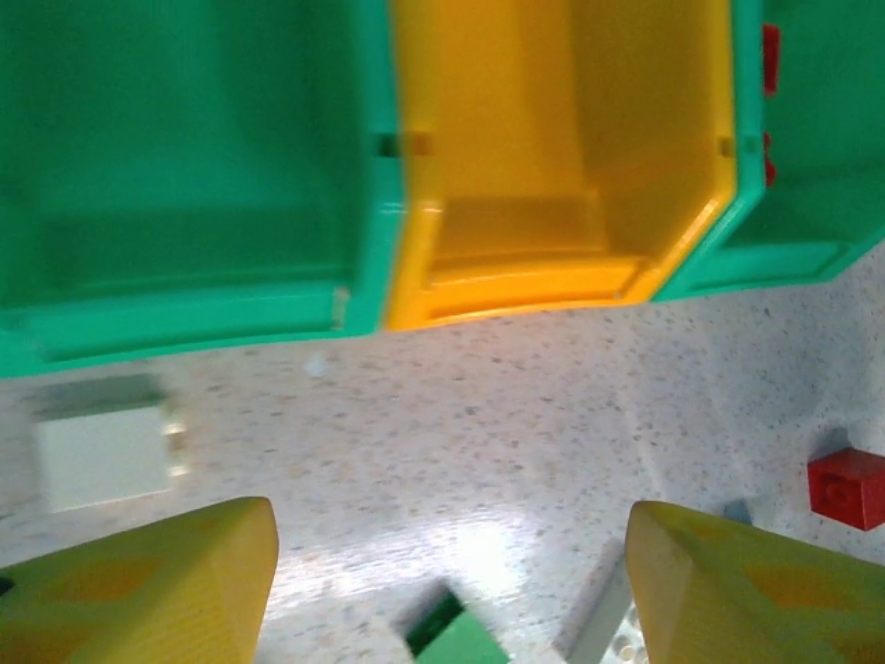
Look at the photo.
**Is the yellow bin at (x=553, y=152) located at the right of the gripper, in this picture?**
Yes

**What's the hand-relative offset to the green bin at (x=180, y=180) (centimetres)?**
left by 10.1, then up by 3.3, then forward by 13.2

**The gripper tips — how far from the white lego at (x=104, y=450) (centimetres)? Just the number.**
14.9

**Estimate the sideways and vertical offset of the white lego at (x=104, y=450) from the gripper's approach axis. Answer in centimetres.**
left by 12.0, then down by 4.8

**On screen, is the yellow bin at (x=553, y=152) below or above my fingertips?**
Above

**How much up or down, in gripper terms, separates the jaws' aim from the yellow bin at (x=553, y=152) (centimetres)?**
up by 3.3

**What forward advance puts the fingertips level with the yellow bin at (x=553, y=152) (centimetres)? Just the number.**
19.2

